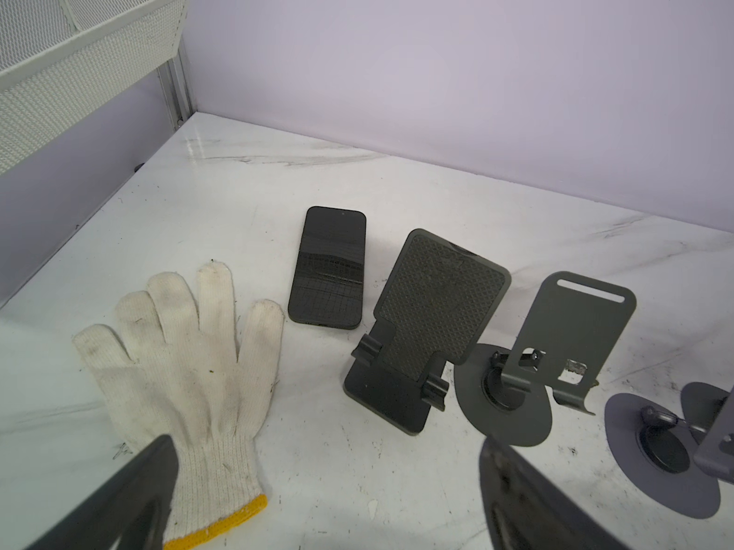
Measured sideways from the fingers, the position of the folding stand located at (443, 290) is 75 mm right.
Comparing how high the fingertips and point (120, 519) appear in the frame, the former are higher.
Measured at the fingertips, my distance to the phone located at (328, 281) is 239 mm.
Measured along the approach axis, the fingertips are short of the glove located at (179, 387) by 122 mm.
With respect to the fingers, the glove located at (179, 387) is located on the left.
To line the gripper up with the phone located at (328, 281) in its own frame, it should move 5 mm left and 65 mm down.
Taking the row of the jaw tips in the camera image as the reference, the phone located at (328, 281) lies above it.
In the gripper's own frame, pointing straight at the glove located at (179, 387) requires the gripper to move down.
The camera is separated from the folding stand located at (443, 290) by 214 mm.
